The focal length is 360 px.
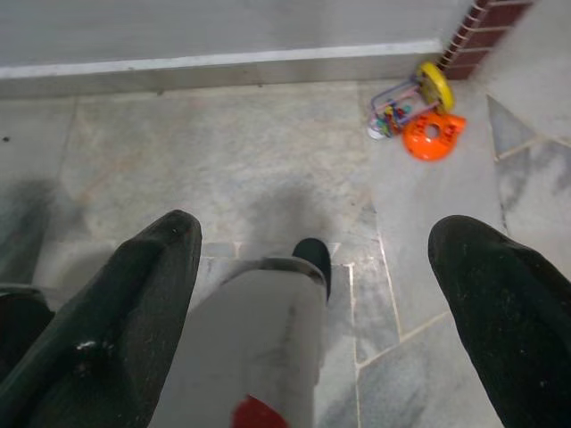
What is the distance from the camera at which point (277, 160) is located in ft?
2.192

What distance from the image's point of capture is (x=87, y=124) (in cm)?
72.6

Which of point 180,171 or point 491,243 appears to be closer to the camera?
point 491,243

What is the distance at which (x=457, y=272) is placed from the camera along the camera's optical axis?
3.40 inches

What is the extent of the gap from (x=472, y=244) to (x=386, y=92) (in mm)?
623

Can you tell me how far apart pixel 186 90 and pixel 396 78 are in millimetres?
390

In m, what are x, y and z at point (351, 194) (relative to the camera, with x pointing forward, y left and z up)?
(0.645, -0.119, 0.026)

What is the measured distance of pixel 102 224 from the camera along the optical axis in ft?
2.307

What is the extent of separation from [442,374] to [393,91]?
489 mm

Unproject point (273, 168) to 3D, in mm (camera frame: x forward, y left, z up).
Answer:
(668, 21, 75)

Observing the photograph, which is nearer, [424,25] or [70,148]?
[424,25]

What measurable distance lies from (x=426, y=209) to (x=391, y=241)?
3.20 inches

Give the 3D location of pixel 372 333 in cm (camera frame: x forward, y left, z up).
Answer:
(61.9, -14.9, -21.0)

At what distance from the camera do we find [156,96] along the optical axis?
2.327 feet

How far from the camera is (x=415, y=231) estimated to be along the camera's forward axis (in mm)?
626

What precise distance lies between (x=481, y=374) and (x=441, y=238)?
3.3cm

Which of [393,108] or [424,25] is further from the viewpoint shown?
[393,108]

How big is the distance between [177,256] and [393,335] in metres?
0.606

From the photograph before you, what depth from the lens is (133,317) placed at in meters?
0.061

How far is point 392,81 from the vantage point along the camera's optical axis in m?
0.653

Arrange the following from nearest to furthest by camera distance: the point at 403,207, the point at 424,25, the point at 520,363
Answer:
the point at 520,363 < the point at 424,25 < the point at 403,207

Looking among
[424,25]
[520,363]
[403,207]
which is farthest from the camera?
[403,207]

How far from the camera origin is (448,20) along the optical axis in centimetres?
51.3
